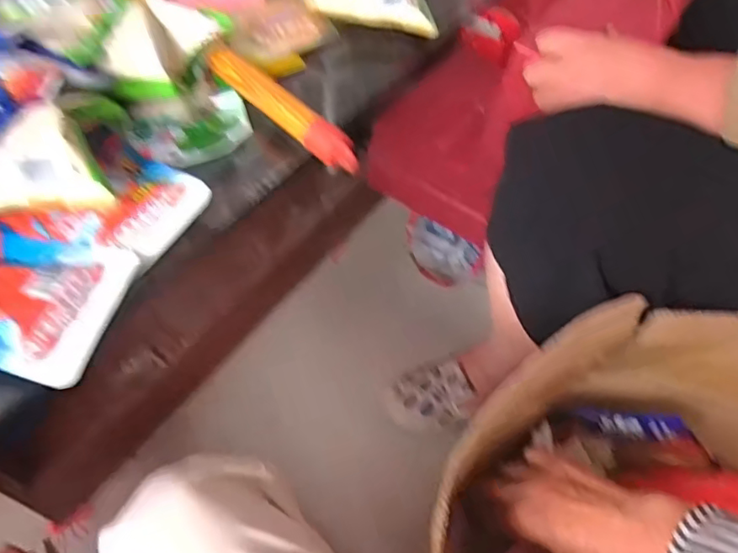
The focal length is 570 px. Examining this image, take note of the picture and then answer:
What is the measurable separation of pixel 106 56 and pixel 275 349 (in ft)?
1.662

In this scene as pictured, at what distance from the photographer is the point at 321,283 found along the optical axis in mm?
907

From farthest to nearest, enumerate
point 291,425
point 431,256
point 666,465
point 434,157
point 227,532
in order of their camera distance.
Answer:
point 431,256 > point 291,425 > point 434,157 > point 666,465 > point 227,532

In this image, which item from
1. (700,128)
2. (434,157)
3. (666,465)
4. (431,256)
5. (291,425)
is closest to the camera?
(700,128)

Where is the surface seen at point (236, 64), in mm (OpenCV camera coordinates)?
(-109, -176, 474)

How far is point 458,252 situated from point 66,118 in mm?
671

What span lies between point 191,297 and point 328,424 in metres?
0.272

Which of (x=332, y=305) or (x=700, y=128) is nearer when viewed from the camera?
(x=700, y=128)

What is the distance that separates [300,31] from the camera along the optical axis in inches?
21.17

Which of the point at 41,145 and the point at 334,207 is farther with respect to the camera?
the point at 334,207

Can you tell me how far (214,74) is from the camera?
1.628ft

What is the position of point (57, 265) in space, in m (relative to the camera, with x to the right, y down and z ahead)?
(-0.203, -0.007, 0.374)

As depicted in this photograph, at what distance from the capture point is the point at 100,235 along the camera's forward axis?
15.28 inches

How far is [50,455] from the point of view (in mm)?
668

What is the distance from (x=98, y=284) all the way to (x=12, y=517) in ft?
2.144

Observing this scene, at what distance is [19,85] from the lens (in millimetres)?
374

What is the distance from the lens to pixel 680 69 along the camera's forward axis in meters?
0.476

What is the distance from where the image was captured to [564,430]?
66.3cm

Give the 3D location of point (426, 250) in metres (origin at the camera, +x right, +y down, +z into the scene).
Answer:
(0.094, -0.044, 0.946)

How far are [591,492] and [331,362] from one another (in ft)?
1.652

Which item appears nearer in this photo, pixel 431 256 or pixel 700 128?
pixel 700 128

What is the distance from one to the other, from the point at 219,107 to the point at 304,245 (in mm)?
419

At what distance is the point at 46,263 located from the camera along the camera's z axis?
1.240 ft
